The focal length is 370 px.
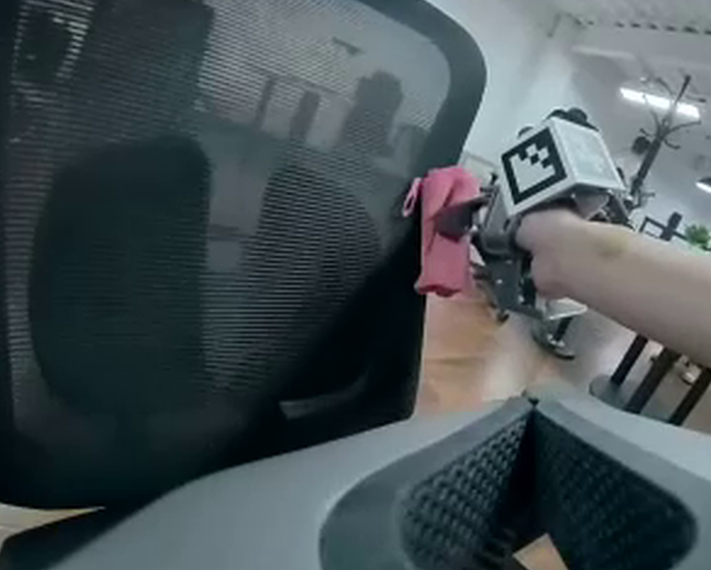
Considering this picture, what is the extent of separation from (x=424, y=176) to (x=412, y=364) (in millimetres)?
223

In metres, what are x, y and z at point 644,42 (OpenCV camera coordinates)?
(2.804, -2.597, 2.508)

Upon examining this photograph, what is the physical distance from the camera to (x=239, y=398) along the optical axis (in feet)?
1.161

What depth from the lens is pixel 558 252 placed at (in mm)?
235

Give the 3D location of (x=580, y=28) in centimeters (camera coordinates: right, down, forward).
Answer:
(253.4, -326.4, 330.9)

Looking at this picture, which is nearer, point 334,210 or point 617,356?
point 334,210

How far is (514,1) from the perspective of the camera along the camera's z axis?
3222 mm

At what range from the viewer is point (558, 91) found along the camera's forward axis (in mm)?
3772

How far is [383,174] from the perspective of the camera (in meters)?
0.381

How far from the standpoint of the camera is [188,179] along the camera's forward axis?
0.989 ft

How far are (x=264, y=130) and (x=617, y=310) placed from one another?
12.51 inches

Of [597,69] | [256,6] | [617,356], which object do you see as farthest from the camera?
[597,69]

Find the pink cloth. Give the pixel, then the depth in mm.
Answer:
[444,269], 385 mm

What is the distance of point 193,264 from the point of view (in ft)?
1.036

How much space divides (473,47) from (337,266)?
31.3 centimetres

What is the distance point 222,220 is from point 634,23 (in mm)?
4591

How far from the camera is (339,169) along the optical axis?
14.11 inches

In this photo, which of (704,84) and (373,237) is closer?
(373,237)
